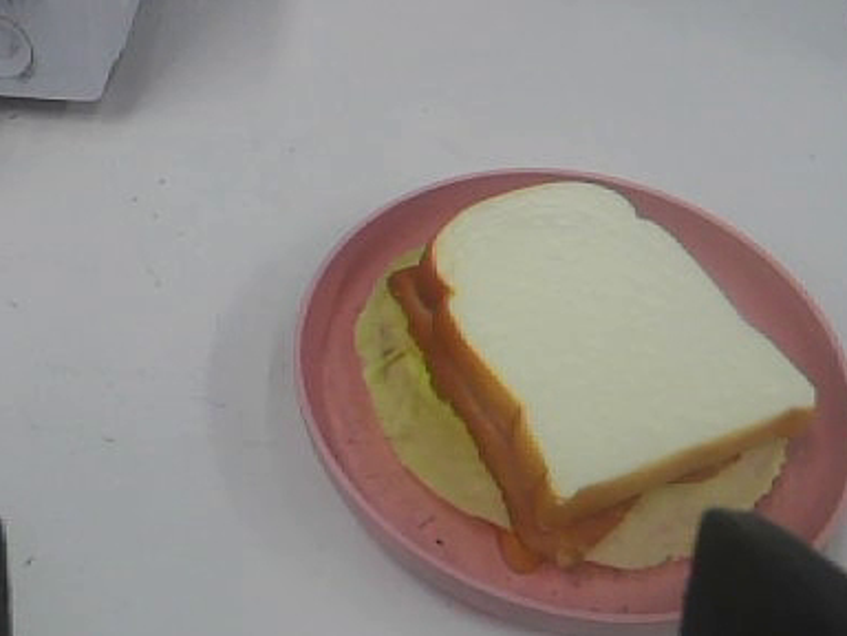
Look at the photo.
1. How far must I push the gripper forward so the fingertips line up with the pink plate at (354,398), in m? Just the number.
0.274
